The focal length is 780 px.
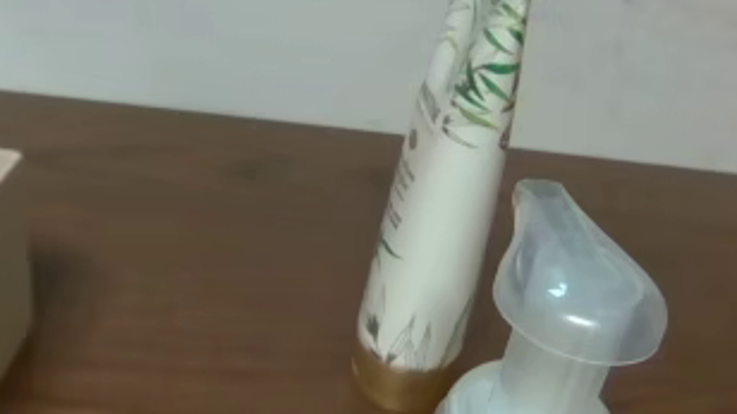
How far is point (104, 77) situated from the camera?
0.59 m

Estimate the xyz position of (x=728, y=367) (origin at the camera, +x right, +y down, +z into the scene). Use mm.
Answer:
(194, 87, 427)

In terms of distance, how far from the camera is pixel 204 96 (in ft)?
1.98

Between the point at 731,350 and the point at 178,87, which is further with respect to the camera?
the point at 178,87

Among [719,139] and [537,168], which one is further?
[719,139]

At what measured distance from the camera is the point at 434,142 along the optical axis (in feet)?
0.96

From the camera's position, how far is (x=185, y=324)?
38.0 cm

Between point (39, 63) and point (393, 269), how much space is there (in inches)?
15.21

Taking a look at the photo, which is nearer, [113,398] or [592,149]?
[113,398]

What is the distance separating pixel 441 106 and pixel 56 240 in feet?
0.81

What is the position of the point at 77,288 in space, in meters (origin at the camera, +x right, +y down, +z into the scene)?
(-0.150, 0.042, 0.390)

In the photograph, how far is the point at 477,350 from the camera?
40.3 cm

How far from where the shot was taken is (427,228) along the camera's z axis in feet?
1.01

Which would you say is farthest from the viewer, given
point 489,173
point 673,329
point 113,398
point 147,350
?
point 673,329

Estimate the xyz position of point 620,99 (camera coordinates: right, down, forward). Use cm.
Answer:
(20.1, -8.6, 63.7)

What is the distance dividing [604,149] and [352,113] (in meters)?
0.21

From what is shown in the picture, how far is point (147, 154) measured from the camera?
0.53 metres

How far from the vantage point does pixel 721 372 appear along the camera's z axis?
0.42 metres

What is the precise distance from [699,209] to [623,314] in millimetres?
490

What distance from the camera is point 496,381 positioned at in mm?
173

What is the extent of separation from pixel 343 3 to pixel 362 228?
0.601 ft

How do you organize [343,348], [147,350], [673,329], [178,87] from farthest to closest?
[178,87] > [673,329] > [343,348] > [147,350]

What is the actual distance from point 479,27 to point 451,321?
0.13 meters
